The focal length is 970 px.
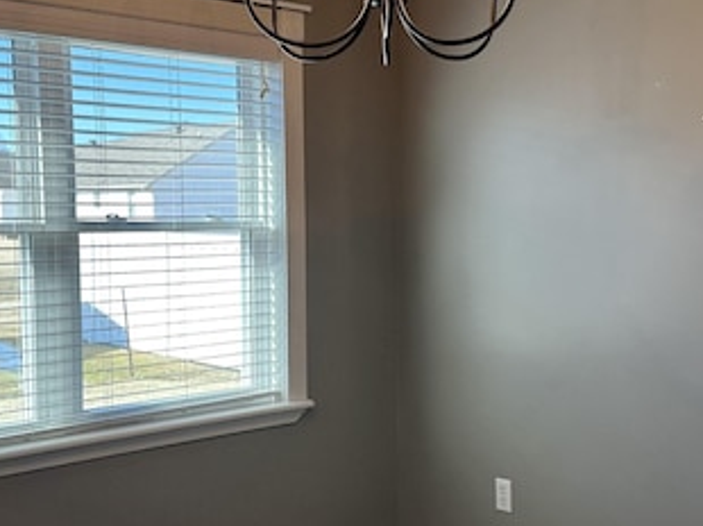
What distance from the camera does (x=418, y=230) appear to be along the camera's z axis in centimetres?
355

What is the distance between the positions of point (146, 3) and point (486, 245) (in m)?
1.34

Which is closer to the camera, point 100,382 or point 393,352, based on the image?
point 100,382

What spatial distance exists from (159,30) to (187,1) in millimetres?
137

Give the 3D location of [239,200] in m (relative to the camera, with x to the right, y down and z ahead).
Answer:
(-0.37, -0.21, 3.22)

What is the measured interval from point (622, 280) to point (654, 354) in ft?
0.80

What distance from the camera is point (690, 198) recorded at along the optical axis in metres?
2.74

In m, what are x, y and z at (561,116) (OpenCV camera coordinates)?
(0.66, -0.46, 3.05)

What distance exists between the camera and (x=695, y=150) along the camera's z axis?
272 cm

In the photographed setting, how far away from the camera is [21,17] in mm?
2697

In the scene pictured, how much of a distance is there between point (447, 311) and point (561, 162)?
710mm

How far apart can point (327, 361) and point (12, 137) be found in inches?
52.2

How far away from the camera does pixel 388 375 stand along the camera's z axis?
3.63 metres

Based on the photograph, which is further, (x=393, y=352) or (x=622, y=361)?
(x=393, y=352)

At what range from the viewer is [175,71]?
306 centimetres

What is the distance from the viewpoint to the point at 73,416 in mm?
2867

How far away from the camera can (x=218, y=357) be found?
10.5ft

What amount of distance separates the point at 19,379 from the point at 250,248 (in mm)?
876

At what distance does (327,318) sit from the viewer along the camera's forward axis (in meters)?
3.43

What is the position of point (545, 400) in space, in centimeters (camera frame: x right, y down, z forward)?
(64, 45, 315)
